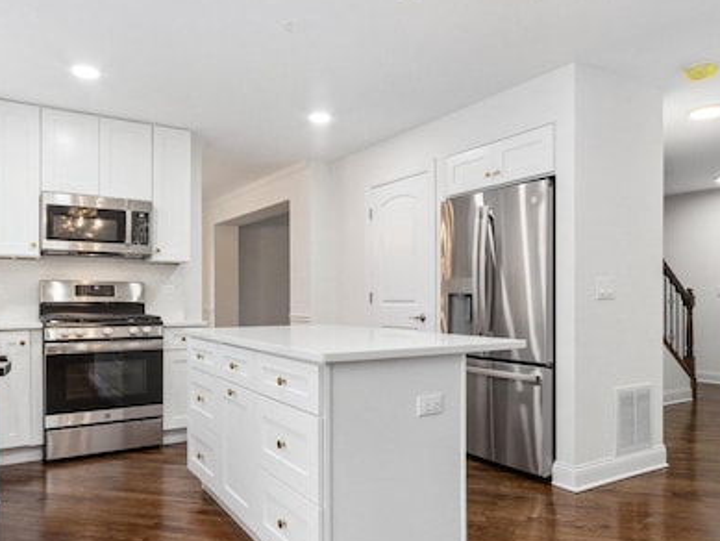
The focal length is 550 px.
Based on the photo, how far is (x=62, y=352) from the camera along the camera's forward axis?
141 inches

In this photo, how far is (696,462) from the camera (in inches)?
148

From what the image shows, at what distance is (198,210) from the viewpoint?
15.2 ft

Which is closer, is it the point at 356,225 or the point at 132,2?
the point at 132,2

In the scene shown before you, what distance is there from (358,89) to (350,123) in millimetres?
713

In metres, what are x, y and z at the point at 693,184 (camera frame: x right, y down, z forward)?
(3.96, -1.01, 6.76)

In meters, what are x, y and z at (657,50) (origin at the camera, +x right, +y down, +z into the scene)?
(1.65, -1.21, 3.18)

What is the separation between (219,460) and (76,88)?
2561mm

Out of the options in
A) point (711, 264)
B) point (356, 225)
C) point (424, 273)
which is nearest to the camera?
point (424, 273)

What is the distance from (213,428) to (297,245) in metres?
3.17

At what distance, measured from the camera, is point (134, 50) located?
3018 mm

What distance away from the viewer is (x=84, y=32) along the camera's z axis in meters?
2.80

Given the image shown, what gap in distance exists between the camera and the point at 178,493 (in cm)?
300

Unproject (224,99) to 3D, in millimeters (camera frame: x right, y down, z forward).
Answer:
(-942, -1178, 3791)

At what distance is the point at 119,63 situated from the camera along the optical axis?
3.18 m

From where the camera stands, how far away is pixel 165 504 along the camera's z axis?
2.83 meters

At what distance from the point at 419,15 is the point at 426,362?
1.75 m

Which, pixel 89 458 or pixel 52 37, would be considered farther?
pixel 89 458

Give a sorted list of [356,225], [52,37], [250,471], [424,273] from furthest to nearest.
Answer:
1. [356,225]
2. [424,273]
3. [52,37]
4. [250,471]

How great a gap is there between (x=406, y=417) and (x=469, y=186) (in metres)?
2.42

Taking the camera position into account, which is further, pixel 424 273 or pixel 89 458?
pixel 424 273

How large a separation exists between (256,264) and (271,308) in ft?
2.48

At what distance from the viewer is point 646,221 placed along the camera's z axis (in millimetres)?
3626
